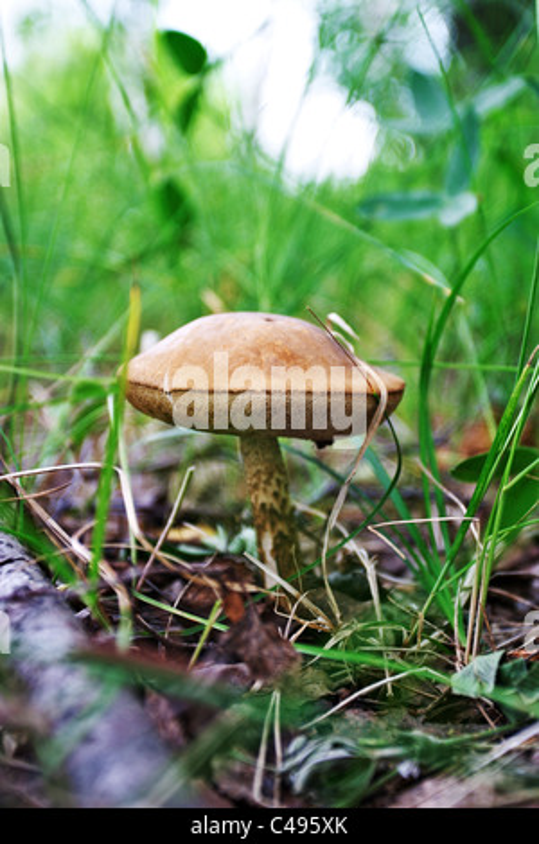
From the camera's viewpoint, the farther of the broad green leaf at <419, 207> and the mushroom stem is the broad green leaf.
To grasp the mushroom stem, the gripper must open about 1.1 cm.
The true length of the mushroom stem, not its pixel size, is 4.9 cm.
